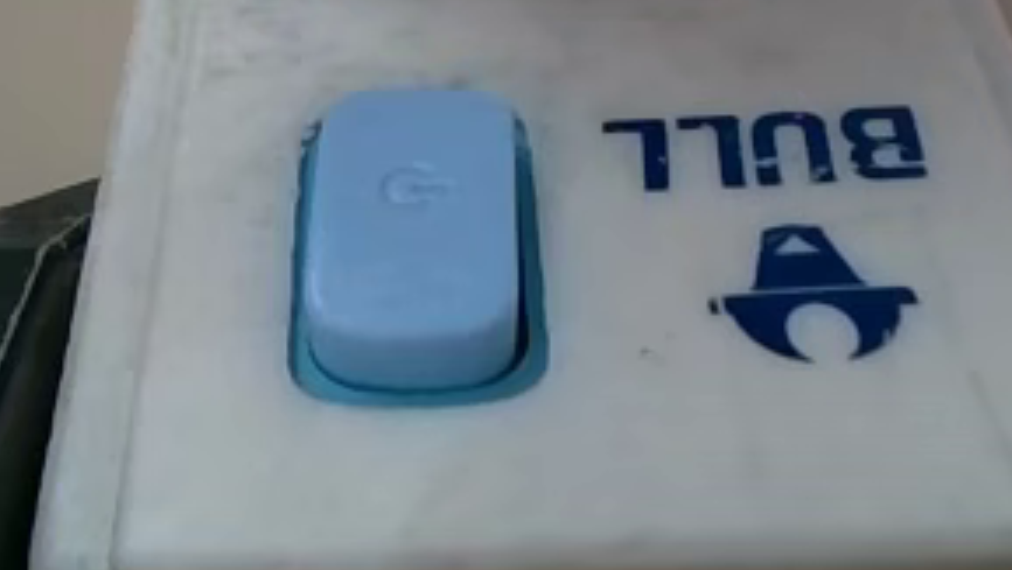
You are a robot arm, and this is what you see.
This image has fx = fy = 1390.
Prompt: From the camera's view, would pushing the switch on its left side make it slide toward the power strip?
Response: yes

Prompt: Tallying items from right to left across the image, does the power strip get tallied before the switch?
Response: yes

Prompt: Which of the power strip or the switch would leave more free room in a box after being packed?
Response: the switch

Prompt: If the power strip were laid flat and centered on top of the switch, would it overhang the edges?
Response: yes

